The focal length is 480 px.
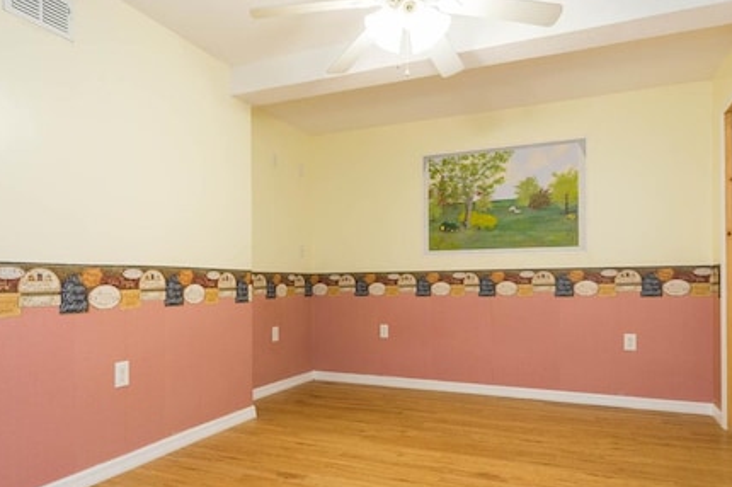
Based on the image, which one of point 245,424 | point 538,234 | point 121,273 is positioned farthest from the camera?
point 538,234

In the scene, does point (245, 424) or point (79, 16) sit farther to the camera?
point (245, 424)

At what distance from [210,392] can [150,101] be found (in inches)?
67.8

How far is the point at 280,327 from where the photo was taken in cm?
413

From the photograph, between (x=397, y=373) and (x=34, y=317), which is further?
(x=397, y=373)

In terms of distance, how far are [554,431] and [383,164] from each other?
2636 mm

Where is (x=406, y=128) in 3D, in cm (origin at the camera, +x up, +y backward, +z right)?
(101, -436, 36)

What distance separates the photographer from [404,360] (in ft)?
13.8

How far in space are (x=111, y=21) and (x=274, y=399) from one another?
2.75 m

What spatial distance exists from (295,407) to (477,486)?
1759mm

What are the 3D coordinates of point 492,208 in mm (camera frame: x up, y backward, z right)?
(273, -3963, 1043)

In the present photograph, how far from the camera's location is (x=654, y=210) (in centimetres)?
353

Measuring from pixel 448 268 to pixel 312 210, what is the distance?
4.80 ft

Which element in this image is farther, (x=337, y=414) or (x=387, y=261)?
(x=387, y=261)

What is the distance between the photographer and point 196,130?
2.95 metres

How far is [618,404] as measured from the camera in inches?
136

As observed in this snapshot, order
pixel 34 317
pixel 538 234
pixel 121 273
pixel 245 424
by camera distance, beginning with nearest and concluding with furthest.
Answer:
1. pixel 34 317
2. pixel 121 273
3. pixel 245 424
4. pixel 538 234

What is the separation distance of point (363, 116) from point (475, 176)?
1.08 meters

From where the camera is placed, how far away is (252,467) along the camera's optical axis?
94.1 inches

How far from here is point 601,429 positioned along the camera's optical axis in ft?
9.57

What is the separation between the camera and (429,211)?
4.22 meters

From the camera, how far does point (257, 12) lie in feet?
6.55

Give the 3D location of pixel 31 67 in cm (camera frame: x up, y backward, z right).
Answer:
(73, -210, -141)
